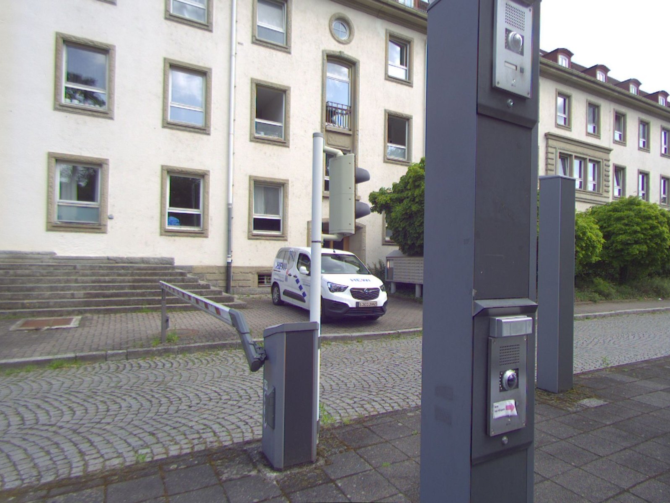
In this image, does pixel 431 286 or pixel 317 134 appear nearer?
pixel 317 134

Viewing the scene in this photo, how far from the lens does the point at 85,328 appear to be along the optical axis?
330 inches

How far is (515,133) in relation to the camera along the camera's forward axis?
1282 millimetres

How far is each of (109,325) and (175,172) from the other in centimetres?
705

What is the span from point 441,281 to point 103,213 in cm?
1103

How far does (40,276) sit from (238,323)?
211 inches

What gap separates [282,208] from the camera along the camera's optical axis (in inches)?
627

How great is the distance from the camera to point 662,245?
18005 millimetres

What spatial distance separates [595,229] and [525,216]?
56.1 ft

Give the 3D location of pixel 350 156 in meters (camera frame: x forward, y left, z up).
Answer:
(3.10, -0.12, 0.68)

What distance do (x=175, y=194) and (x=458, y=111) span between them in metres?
21.1

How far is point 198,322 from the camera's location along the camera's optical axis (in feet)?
30.7

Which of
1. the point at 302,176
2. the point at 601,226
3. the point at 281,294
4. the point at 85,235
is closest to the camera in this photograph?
the point at 281,294

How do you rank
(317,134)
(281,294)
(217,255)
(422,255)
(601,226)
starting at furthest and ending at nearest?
(601,226), (217,255), (281,294), (317,134), (422,255)

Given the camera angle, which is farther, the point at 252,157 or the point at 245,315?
the point at 252,157

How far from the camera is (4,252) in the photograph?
39.1 feet

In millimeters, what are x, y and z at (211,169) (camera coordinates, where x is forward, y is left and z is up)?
(14770, 4366, 2765)

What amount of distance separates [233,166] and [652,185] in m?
29.7

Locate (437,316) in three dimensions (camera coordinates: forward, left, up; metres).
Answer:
(11.33, -2.84, -1.72)

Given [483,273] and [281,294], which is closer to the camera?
[281,294]

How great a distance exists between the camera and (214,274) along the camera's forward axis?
48.4ft

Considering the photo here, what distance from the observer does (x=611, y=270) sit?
918 inches

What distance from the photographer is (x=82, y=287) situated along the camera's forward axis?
10.7 m
